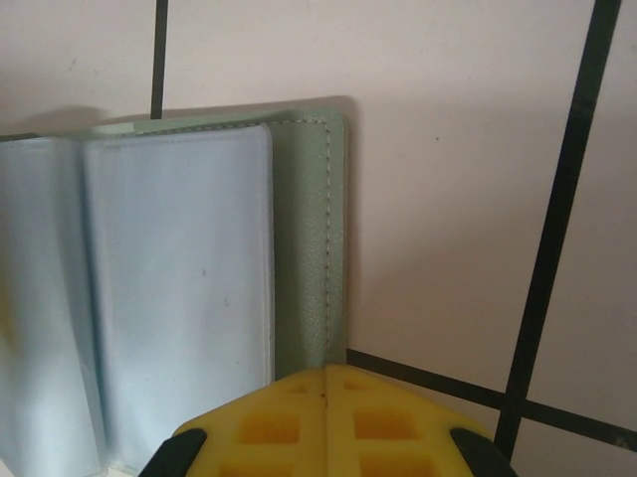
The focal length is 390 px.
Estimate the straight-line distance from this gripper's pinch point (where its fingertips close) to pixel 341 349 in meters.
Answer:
0.01

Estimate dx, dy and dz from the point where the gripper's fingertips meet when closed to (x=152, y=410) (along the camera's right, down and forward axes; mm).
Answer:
(-48, 12, 15)

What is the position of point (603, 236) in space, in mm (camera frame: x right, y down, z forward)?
(52, -1, 71)

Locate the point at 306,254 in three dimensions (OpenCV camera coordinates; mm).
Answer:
(-3, 3, 89)

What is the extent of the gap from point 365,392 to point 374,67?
0.218 ft

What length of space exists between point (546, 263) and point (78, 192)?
0.376ft

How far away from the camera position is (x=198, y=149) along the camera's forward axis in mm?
90

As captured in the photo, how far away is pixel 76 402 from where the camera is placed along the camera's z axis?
11.2 cm

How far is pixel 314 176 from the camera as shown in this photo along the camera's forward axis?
8.7 cm

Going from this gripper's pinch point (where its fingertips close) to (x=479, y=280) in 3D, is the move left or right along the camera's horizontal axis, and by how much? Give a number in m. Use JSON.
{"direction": "right", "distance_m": 0.031}

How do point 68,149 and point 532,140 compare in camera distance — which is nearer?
point 532,140

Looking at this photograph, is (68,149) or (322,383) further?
(68,149)

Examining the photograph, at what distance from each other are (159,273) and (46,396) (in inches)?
2.07

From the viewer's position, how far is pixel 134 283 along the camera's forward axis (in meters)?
0.10

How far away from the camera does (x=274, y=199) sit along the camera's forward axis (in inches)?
3.53

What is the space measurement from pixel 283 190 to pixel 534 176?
51 millimetres

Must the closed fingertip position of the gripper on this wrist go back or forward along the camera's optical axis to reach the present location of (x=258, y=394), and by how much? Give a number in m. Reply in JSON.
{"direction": "back", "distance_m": 0.017}

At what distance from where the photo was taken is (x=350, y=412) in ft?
0.23

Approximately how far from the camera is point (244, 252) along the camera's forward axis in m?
0.09

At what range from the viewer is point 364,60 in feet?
0.27

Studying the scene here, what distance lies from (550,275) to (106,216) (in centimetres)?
10.7

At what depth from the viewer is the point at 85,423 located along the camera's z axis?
0.11 m

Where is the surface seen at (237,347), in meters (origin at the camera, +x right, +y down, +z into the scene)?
(-0.019, 0.025, 0.093)

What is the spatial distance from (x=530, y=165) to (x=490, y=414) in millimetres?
52

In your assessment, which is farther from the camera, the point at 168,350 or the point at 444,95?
the point at 168,350
